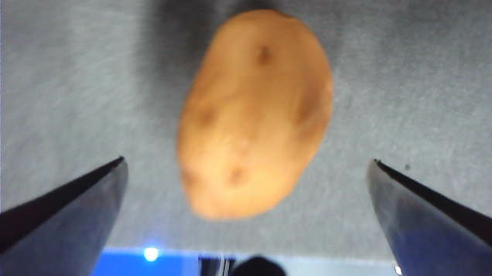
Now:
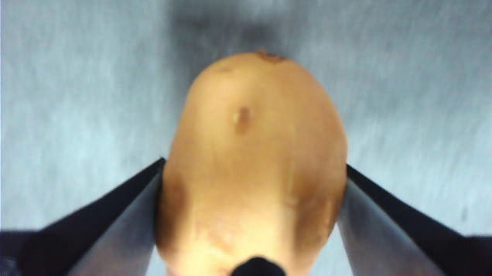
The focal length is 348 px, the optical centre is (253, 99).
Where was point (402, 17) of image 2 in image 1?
[374, 1]
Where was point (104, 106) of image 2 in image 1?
[125, 53]
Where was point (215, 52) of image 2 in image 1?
[226, 14]
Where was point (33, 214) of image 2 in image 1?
[45, 148]
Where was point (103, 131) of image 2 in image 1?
[121, 75]
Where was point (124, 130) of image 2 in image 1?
[140, 75]
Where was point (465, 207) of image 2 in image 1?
[408, 158]
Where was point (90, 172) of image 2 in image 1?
[104, 111]
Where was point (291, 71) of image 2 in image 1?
[297, 26]
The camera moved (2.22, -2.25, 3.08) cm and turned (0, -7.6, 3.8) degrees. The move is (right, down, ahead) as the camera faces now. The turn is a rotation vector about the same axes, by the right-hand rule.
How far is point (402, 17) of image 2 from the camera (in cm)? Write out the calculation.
In image 1: (374, 1)
Lens distortion: small
Corrected for the turn = (374, 1) rotated by (0, 7.6, -3.8) degrees = (421, -14)
Parallax in y = -14 − 17 = -31 px
Pixels from centre = -14 − 99 = -113 px
Depth = (focal length × move down − pixels from centre × move ahead) / parallax = (348 × (-2.25) − (-113) × 3.08) / (-31) = (-783 − (-348.04)) / (-31) = -434.96 / (-31) = 14.0 cm
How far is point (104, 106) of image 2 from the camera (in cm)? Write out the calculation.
In image 1: (125, 53)
Lens distortion: small
Corrected for the turn = (125, 53) rotated by (0, 7.6, -3.8) degrees = (173, 62)
Parallax in x = 173 − 104 = 69 px
Pixels from centre = 173 − 253 = -80 px
Depth = (focal length × move right − pixels from centre × move ahead) / parallax = (348 × 2.22 − (-80) × 3.08) / 69 = (772.56 − (-246.4)) / 69 = 1018.96 / 69 = 14.8 cm
